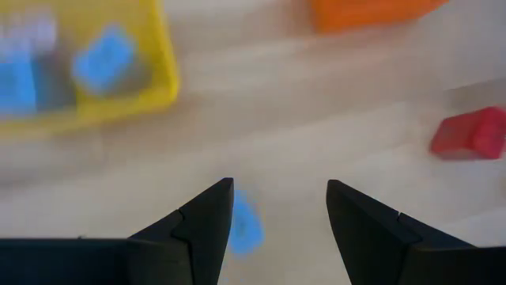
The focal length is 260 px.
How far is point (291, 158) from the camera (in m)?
0.262
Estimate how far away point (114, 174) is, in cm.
24.1
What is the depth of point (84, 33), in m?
0.246
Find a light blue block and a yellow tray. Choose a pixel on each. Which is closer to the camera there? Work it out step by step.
Light blue block: pixel (103, 63), depth ~ 19.5 cm
Yellow tray: pixel (84, 16), depth ~ 24.6 cm
Comparison: 19.5 < 24.6
Closer: light blue block
